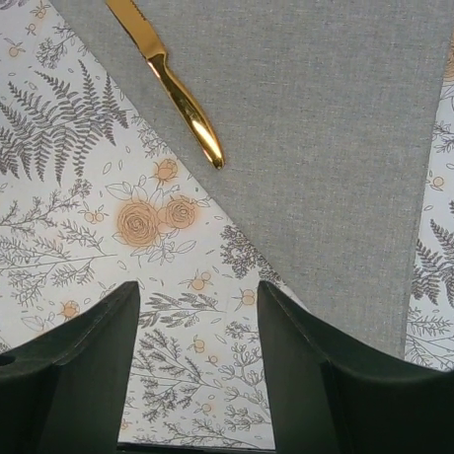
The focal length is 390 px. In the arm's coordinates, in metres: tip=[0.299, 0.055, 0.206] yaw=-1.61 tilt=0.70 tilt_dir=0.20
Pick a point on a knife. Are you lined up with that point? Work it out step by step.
Knife: pixel (176, 94)
Going straight down, the gripper lands at: (244, 221)
Error right in the picture: about -0.057 m
Error up in the picture: about 0.106 m
Picture right, in the arm's axes = (cos(yaw), sin(yaw)) = (cos(-1.61), sin(-1.61)) = (-0.039, -0.999)
Picture up, in the arm's axes = (-sin(yaw), cos(yaw)) = (0.999, -0.039)
Move = error right * picture right + error up * picture up = -0.057 * (-0.039, -0.999) + 0.106 * (0.999, -0.039) = (0.108, 0.053) m
Goal = tip + move = (0.299, 0.055) + (0.108, 0.053) = (0.407, 0.108) m
Length of the move = sqrt(0.108^2 + 0.053^2) = 0.120 m
Lined up (within 0.02 m)? 0.120 >= 0.02, so no
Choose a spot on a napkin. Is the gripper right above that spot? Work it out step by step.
Napkin: pixel (329, 118)
Going straight down, the gripper lands at: (244, 221)
Error right in the picture: about 0.065 m
Error up in the picture: about 0.085 m
Picture right, in the arm's axes = (cos(yaw), sin(yaw)) = (cos(-1.61), sin(-1.61)) = (-0.039, -0.999)
Picture up, in the arm's axes = (-sin(yaw), cos(yaw)) = (0.999, -0.039)
Move = error right * picture right + error up * picture up = 0.065 * (-0.039, -0.999) + 0.085 * (0.999, -0.039) = (0.082, -0.068) m
Goal = tip + move = (0.299, 0.055) + (0.082, -0.068) = (0.381, -0.013) m
Length of the move = sqrt(0.082^2 + (-0.068)^2) = 0.107 m
Lined up (within 0.02 m)? 0.107 >= 0.02, so no
